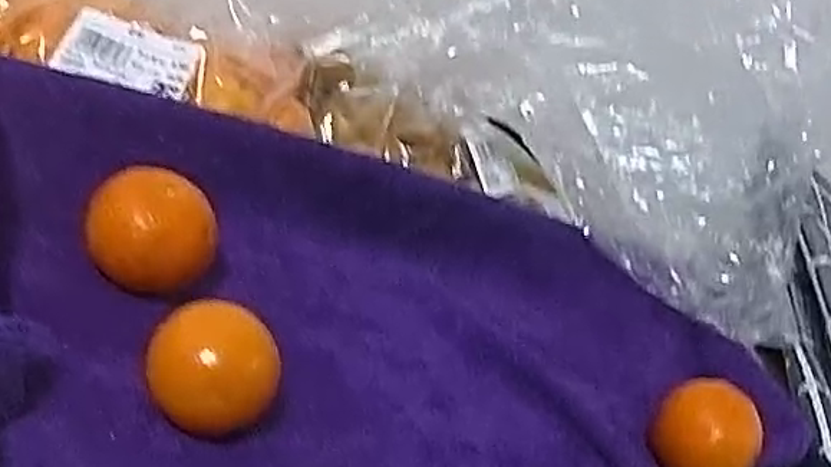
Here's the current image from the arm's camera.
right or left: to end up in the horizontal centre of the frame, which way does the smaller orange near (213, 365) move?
Right.
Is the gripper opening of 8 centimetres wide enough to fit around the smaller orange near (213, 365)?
Yes.
